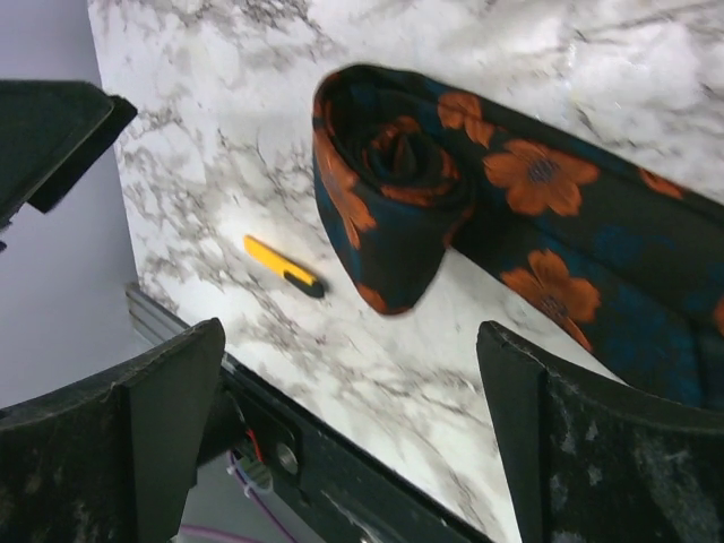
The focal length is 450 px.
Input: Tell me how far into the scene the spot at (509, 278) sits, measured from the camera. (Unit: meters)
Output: 0.206 m.
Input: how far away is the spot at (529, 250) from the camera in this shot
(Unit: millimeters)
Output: 194 mm.
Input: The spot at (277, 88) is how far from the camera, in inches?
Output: 11.4 in.
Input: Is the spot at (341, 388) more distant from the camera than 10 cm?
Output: Yes.
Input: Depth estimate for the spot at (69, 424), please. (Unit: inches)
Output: 2.9 in.
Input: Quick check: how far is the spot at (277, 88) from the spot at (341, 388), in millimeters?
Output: 216 mm.
